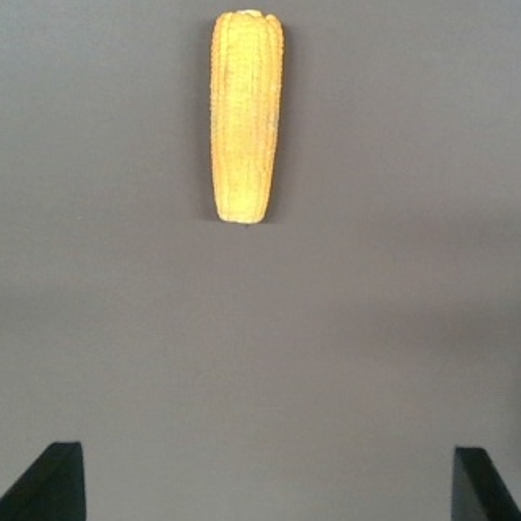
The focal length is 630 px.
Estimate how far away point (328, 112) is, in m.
0.495
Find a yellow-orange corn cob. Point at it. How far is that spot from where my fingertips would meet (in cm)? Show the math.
Where the fingertips would meet: pixel (274, 461), depth ≈ 16.4 cm
Yellow-orange corn cob: pixel (249, 36), depth ≈ 43.5 cm
Forward = object depth - fingertip depth = 43.5 - 16.4 = 27.1 cm
Right of the fingertips ≈ -3.5 cm
Down from the fingertips ≈ -19.6 cm
Straight-line distance = sqrt(forward^2 + right^2 + down^2) = sqrt(27.1^2 + (-3.5)^2 + (-19.6)^2) = 33.6 cm
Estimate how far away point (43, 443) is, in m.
0.549
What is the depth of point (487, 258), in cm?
53.3
